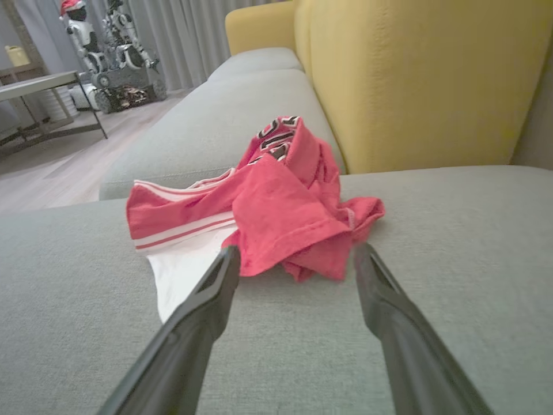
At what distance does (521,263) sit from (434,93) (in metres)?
0.330

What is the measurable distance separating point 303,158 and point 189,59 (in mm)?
3719

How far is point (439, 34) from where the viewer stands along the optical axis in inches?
16.41

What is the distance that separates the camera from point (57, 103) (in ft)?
9.373

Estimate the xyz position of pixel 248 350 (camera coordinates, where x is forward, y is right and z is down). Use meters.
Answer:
(0.199, -0.020, 0.104)

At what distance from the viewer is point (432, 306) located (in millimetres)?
206

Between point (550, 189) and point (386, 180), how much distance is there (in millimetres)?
201

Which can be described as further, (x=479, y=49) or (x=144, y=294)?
(x=479, y=49)

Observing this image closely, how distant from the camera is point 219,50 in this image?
3.411 meters

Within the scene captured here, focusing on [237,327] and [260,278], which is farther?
[260,278]

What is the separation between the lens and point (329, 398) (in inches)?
6.54

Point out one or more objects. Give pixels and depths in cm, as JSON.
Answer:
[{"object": "metal-legged table", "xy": [9, 94], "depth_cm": 169.9}]

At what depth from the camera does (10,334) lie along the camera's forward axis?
24.7 cm

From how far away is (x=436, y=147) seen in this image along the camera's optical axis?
50.7 cm

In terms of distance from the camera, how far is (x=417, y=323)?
68 mm

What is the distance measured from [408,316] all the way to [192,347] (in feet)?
0.183

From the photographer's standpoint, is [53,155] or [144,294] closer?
[144,294]

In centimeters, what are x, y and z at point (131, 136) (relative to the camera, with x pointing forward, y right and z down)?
(215.1, -104.6, -50.6)
